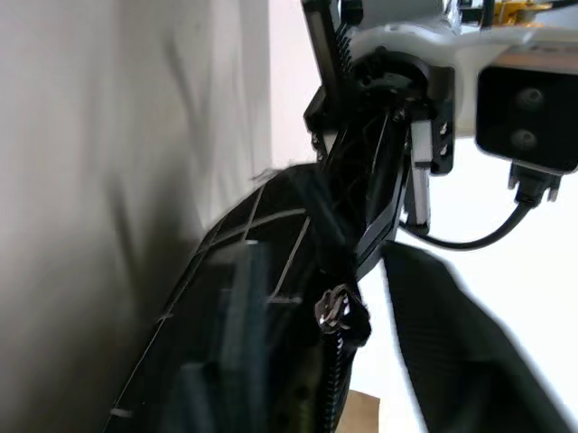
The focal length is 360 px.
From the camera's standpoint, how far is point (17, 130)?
0.095 meters

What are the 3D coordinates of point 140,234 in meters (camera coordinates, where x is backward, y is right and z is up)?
(-0.153, -0.062, -0.008)

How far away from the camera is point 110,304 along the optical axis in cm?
14.0

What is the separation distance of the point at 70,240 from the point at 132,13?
86mm

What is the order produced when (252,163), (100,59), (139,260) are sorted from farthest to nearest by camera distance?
(252,163)
(139,260)
(100,59)

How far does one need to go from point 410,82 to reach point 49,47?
0.121m

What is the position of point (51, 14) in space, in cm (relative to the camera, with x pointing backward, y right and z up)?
(-10.0, -6.7, 5.8)

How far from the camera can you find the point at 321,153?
0.506 feet

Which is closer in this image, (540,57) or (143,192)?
(540,57)

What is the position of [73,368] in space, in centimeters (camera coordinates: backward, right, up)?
(-12.5, -7.5, -5.4)

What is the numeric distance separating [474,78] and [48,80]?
0.462 ft

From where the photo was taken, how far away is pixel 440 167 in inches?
5.80

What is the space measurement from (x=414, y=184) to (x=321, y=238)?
77mm

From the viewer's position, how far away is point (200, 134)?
7.67 inches

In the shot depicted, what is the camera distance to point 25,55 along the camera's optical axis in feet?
0.310

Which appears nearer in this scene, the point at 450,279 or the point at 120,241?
the point at 450,279

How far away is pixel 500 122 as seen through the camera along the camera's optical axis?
0.129 metres

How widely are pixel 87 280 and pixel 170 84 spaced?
0.091 metres

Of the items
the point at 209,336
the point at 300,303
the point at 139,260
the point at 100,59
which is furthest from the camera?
the point at 139,260

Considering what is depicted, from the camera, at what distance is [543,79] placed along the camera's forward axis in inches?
4.44

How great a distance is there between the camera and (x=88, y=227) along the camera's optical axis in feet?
0.404

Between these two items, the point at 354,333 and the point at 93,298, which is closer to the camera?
the point at 354,333

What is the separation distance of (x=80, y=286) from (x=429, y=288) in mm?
113
